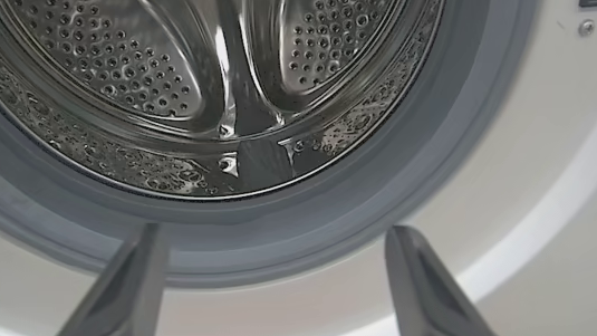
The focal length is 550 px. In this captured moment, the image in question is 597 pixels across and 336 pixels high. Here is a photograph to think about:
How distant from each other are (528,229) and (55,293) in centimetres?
27.5

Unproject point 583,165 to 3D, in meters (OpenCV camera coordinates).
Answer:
(0.157, -0.001, 0.304)

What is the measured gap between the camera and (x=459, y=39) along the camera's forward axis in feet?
0.892

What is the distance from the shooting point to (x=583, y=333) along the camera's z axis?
369 mm

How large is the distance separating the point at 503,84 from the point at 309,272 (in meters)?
0.153

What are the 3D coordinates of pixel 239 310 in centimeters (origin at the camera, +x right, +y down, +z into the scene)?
(-3.6, 8.9, 33.8)

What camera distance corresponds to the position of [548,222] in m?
0.317

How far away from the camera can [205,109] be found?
0.623m

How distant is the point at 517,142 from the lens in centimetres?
29.9

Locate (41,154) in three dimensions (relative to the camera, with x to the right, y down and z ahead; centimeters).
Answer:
(-14.4, -0.7, 30.3)

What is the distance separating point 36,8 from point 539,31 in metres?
0.487

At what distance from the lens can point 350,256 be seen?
328mm

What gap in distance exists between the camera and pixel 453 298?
0.240 feet

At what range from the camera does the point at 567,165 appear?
30.9cm

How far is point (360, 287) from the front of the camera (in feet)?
1.121
